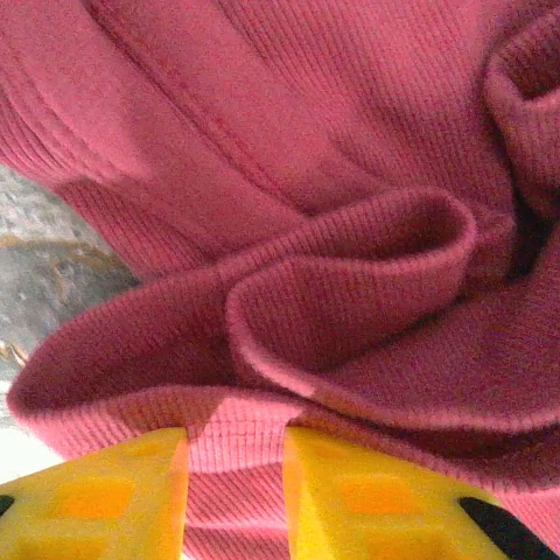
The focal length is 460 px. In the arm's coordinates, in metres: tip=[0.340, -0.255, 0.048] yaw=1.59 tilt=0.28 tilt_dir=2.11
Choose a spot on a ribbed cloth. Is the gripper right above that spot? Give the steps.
Ribbed cloth: pixel (345, 189)
Spot straight below the gripper: (235, 452)
Offset right in the image ≈ 0.030 m
Offset up in the image ≈ 0.049 m
Image right, in the arm's axes = (cos(yaw), sin(yaw)) = (cos(1.59), sin(1.59)) = (-0.019, 1.000)
Image up, in the arm's axes = (-sin(yaw), cos(yaw)) = (-1.000, -0.019)
Move = offset right * image right + offset up * image up = 0.030 * (-0.019, 1.000) + 0.049 * (-1.000, -0.019) = (-0.050, 0.029) m
Goal = tip + move = (0.340, -0.255) + (-0.050, 0.029) = (0.290, -0.226) m
Length of the move = sqrt((-0.050)^2 + 0.029^2) = 0.058 m
Lined up (within 0.02 m)? 0.058 >= 0.02, so no
